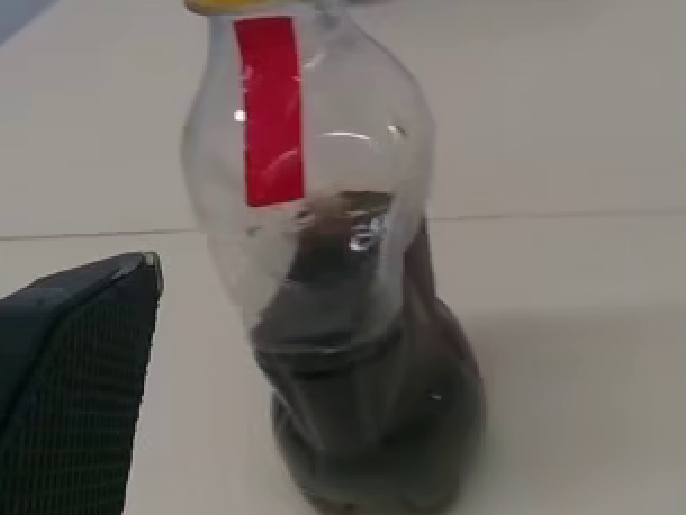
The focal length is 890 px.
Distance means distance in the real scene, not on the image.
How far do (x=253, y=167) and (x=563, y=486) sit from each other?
12.0 cm

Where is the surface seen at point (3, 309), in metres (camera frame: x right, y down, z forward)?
(-0.030, 0.005, 0.081)

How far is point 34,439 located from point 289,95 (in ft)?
0.355

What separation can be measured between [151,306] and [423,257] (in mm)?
112

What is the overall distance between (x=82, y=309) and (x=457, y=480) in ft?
0.538

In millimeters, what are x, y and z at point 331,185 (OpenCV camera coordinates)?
(-2, -14, 173)

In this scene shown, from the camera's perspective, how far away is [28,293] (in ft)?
0.275

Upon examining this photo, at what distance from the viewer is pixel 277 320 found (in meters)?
0.187

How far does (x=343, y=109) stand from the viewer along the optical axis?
17.3 centimetres

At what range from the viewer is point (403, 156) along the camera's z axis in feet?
0.594

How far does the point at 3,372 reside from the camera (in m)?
0.072

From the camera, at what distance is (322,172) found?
17.2cm

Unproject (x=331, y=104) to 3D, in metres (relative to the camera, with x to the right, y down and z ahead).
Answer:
(-0.002, -0.030, 0.171)

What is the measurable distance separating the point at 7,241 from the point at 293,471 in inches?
8.42

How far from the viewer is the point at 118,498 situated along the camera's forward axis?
89 millimetres

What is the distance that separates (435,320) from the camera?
217 mm

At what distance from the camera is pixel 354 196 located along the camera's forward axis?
0.574 ft
